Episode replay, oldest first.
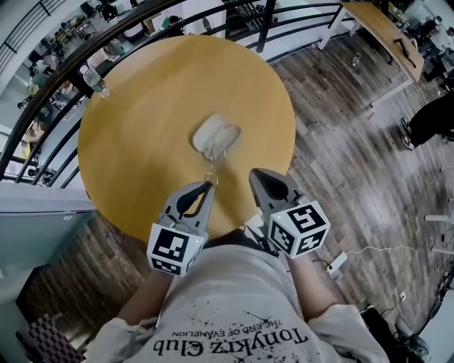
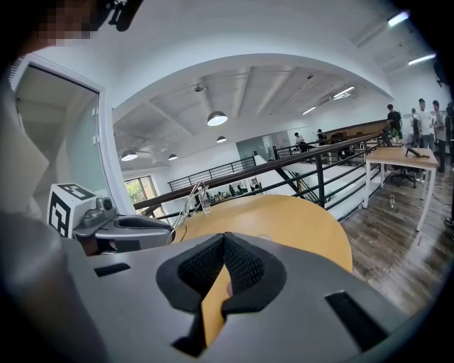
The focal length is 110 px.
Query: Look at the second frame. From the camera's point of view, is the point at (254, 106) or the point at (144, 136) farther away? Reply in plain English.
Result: I think the point at (254, 106).
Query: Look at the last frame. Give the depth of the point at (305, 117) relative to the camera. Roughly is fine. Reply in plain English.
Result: I'd estimate 5.5 m.
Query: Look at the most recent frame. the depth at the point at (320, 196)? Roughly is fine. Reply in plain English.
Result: About 1.0 m from the camera.
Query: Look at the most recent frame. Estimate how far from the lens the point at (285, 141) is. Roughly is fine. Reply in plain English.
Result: The depth is 5.9 m.
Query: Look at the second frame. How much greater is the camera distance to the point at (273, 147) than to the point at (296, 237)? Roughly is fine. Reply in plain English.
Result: Around 5.6 m deeper.
